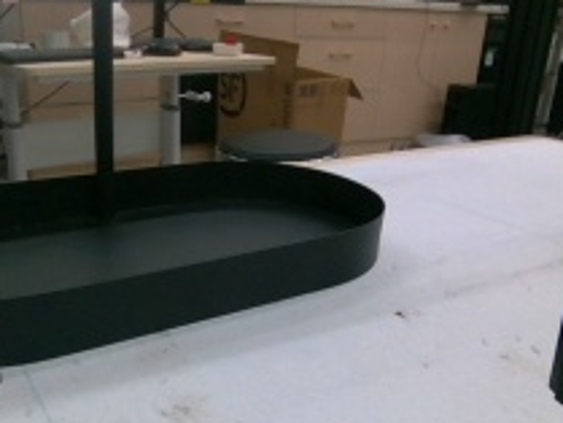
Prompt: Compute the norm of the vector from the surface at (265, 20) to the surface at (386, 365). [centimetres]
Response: About 282.4 cm

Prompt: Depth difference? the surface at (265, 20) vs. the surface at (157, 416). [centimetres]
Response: About 268.8 cm

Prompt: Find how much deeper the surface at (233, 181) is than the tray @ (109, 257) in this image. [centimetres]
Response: About 9.8 cm

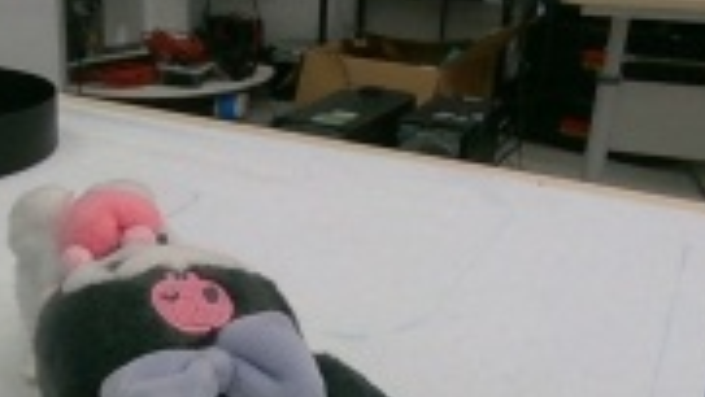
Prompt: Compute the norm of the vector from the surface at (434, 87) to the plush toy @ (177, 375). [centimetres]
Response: About 247.2 cm

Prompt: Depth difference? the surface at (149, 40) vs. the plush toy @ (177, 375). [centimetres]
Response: About 288.1 cm

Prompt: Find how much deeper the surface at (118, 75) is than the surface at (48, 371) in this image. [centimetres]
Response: About 275.5 cm

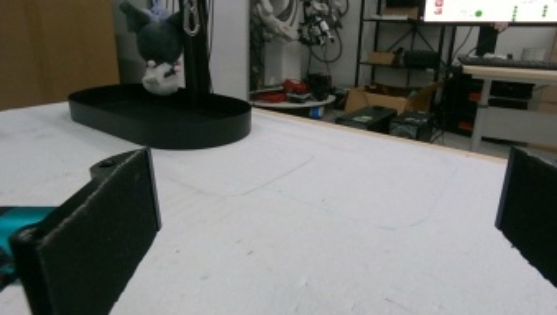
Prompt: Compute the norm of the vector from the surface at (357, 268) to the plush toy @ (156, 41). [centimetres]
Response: About 41.4 cm

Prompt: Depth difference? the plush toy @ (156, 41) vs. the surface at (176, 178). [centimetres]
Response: About 16.0 cm

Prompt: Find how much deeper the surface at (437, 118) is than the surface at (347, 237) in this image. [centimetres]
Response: About 248.2 cm

